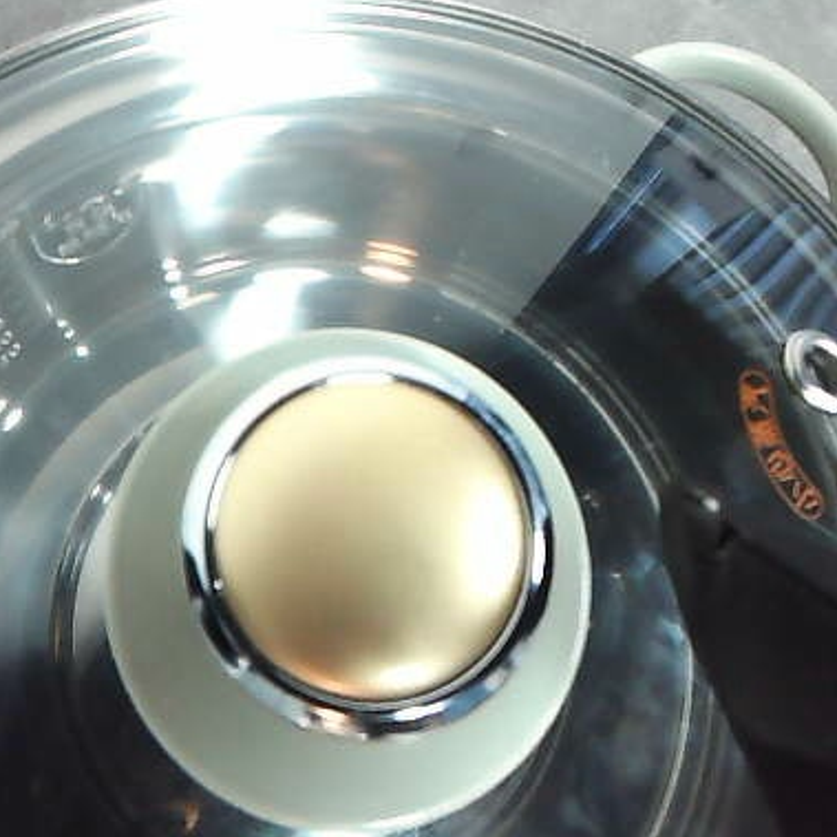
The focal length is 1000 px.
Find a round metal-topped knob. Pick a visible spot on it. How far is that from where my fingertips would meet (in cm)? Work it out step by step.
Where the fingertips would meet: pixel (325, 513), depth: about 13.3 cm
Round metal-topped knob: pixel (369, 520), depth: about 12.2 cm
Ahead = object depth - fingertip depth = 12.2 - 13.3 = -1.1 cm
Right of the fingertips: about 0.5 cm
Down from the fingertips: about -0.1 cm
Distance = sqrt(ahead^2 + right^2 + down^2) = sqrt((-1.1)^2 + 0.5^2 + (-0.1)^2) = 1.2 cm
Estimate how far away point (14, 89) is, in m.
0.197
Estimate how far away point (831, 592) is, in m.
0.097
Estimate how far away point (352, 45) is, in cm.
20.5
